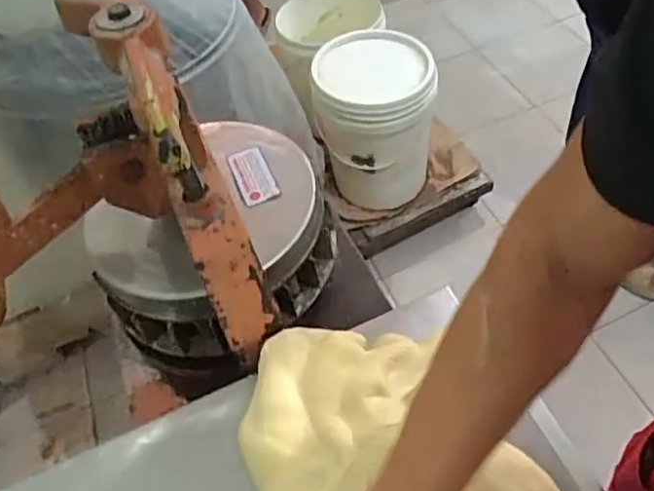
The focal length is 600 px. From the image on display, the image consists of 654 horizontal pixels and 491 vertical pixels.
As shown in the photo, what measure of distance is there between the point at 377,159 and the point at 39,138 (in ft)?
2.45

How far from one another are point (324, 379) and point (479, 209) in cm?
127.1

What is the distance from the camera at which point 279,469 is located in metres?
0.54

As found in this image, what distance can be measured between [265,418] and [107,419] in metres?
1.10

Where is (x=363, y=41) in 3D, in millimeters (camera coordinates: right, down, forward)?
(92, -510, 1452)

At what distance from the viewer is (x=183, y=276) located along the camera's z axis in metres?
0.69

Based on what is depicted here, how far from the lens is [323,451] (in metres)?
0.54

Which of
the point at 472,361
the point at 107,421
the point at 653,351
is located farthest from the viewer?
the point at 107,421

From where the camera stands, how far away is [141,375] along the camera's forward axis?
2.734 feet

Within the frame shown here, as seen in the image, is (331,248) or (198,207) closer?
(198,207)

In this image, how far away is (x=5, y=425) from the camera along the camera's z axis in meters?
1.55

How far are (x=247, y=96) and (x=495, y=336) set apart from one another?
3.161 ft

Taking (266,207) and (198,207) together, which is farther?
(266,207)

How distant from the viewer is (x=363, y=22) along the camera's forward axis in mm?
1812

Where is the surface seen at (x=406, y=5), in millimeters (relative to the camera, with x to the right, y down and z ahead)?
(306, -924, 2210)

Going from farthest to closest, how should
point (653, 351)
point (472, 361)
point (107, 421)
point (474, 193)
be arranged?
point (474, 193) > point (107, 421) > point (653, 351) > point (472, 361)

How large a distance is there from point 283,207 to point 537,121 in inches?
57.57

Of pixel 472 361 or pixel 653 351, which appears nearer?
pixel 472 361

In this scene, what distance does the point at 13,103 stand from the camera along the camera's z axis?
1.04 m

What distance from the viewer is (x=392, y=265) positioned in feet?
5.54

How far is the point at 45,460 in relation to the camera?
4.894 ft

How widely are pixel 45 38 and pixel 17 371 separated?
891 millimetres

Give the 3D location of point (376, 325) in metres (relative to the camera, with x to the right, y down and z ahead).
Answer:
(0.055, 0.085, 0.654)
